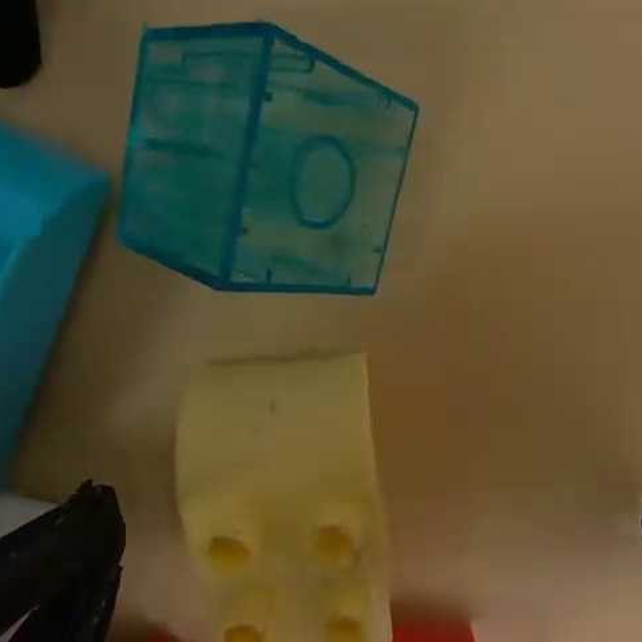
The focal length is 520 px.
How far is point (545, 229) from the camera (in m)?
0.095
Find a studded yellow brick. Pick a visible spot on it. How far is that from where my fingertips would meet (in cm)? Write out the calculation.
Where the fingertips would meet: pixel (375, 515), depth ≈ 9.5 cm
Studded yellow brick: pixel (278, 448), depth ≈ 9.2 cm
Ahead = object depth - fingertip depth = 9.2 - 9.5 = -0.3 cm
Right of the fingertips ≈ -1.7 cm
Down from the fingertips ≈ -1.3 cm
Distance = √(ahead² + right² + down²) = √((-0.3)² + (-1.7)² + (-1.3)²) = 2.2 cm
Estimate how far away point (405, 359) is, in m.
0.100
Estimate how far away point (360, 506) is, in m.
0.091
